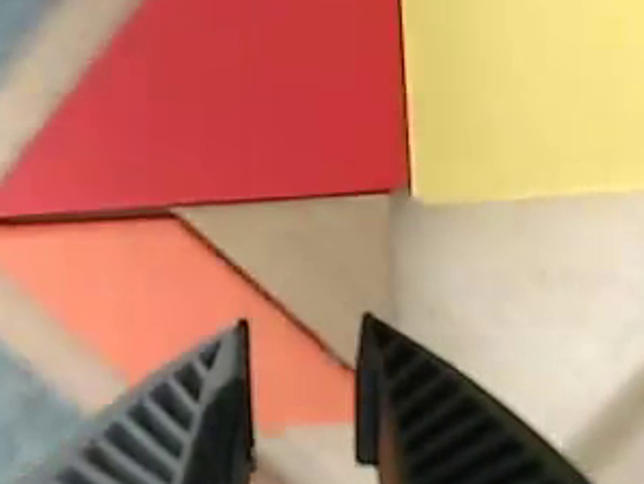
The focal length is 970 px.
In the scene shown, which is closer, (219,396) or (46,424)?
(219,396)

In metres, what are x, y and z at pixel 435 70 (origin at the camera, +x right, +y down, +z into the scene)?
(0.017, -0.026, 0.147)

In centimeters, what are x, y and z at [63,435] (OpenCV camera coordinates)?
(-4.6, 3.4, 17.5)

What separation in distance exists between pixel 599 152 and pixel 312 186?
44 mm

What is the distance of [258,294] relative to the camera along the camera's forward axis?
6.23 inches

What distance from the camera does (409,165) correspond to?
0.150 metres

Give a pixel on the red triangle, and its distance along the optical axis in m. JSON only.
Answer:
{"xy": [249, 37], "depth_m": 0.148}

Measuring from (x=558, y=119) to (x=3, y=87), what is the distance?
0.086 meters

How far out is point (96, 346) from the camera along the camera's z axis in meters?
0.162

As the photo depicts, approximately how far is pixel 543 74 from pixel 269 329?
0.059 metres

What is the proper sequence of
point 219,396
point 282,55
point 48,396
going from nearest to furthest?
point 219,396
point 282,55
point 48,396

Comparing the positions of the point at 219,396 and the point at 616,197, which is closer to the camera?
the point at 219,396

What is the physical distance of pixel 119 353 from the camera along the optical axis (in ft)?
0.532

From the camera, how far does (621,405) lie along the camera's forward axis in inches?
6.16

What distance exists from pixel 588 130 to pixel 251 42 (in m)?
0.053

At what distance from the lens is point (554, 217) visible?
0.156 m

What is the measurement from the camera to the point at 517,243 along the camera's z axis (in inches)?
6.19

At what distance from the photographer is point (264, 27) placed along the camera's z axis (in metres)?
0.148
